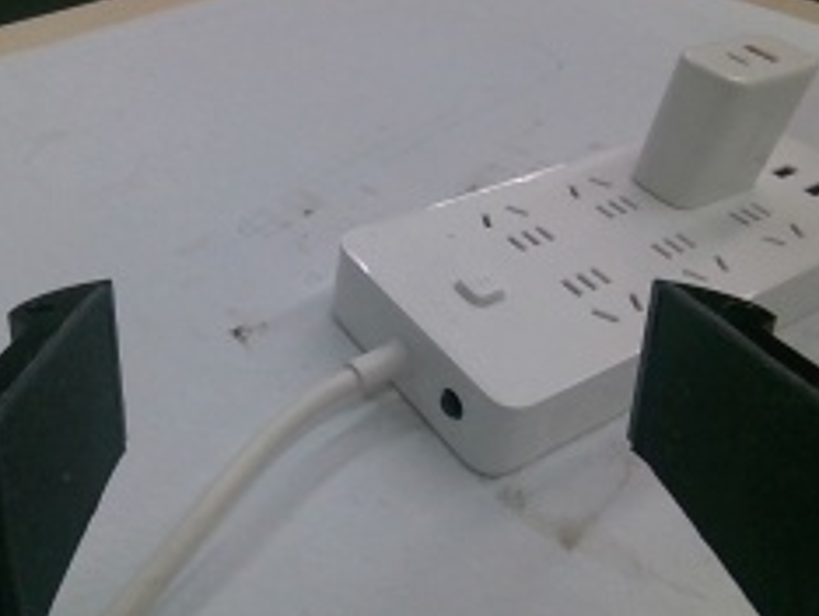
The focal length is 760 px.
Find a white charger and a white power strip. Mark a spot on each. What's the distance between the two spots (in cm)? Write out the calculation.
White charger: at (740, 78), depth ≈ 24.2 cm
White power strip: at (505, 278), depth ≈ 23.6 cm
Difference across the image ≈ 10.1 cm
Depth difference = 24.2 - 23.6 = 0.6 cm
Straight-line distance = √(difference across the image² + depth difference²) = √(10.1² + 0.6²) = 10.1 cm
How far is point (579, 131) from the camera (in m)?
0.373
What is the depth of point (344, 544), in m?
0.197
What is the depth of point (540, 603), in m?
0.188
